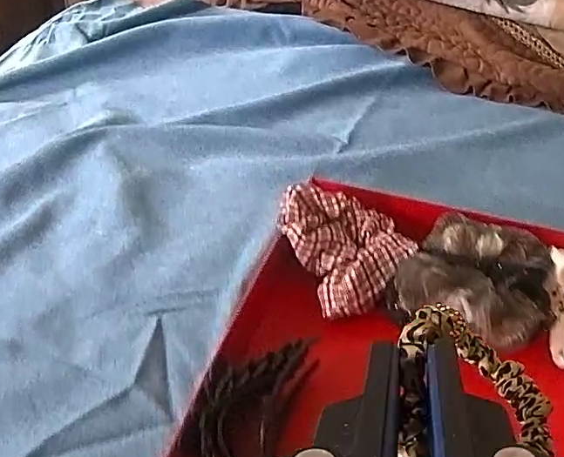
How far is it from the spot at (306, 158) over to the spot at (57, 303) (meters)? 0.220 meters
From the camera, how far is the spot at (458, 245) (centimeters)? 30.2 centimeters
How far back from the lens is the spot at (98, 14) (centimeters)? 65.0 centimeters
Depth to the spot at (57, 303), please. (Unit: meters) 0.334 meters
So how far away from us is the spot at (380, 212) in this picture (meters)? 0.354 meters
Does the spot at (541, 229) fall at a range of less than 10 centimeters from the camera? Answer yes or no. no
